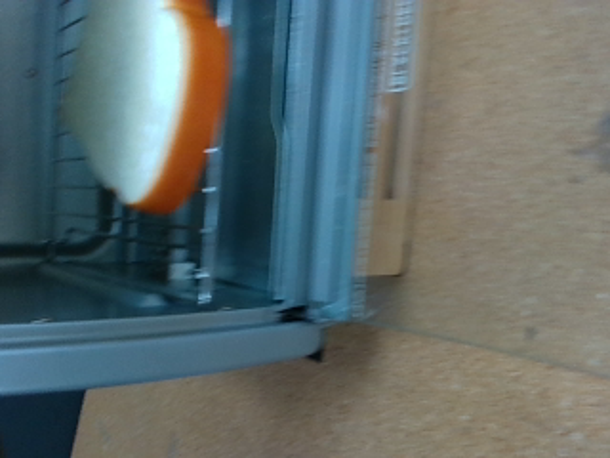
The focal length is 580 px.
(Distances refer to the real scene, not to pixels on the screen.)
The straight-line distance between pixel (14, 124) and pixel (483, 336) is 34.7cm.
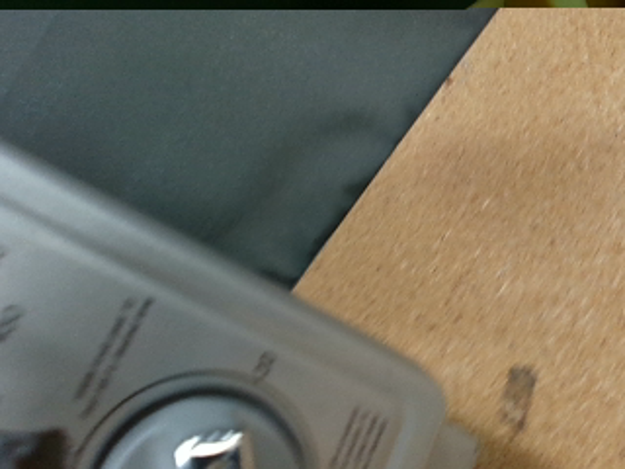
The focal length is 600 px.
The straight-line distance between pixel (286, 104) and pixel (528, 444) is 24.4cm.
